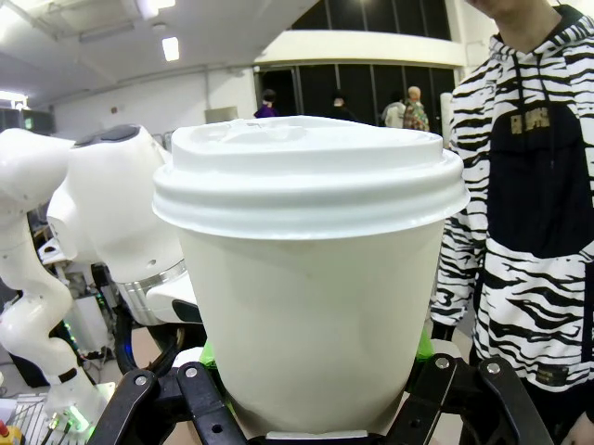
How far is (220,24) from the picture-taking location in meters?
3.335

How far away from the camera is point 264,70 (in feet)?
19.652

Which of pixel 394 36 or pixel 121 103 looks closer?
pixel 121 103

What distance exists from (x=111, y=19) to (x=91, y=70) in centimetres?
205.4

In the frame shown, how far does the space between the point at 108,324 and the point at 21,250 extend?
190.9 cm

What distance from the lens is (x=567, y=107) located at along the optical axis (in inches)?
11.99

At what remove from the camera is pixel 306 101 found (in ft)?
20.751

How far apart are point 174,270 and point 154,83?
21.040 feet

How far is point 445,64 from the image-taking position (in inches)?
253.21

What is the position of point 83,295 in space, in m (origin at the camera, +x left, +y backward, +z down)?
(1.547, -2.076, 0.471)

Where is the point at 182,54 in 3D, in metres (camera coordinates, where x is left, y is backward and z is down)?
(1.736, -4.443, -2.665)

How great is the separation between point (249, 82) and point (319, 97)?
1.420m

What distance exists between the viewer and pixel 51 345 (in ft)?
2.057

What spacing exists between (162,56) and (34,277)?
4.723 m

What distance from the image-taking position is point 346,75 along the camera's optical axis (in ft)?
20.667

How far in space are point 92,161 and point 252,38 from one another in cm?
482.6

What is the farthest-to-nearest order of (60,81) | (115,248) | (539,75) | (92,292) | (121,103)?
(121,103)
(60,81)
(92,292)
(539,75)
(115,248)

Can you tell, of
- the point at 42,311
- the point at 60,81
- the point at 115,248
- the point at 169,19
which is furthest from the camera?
the point at 60,81

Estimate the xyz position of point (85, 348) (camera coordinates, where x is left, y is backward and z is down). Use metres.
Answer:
(1.571, -2.065, 0.878)

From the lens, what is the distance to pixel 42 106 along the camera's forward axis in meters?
4.618

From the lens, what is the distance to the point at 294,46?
5738mm

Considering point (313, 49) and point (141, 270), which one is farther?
point (313, 49)

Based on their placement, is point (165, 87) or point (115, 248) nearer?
point (115, 248)
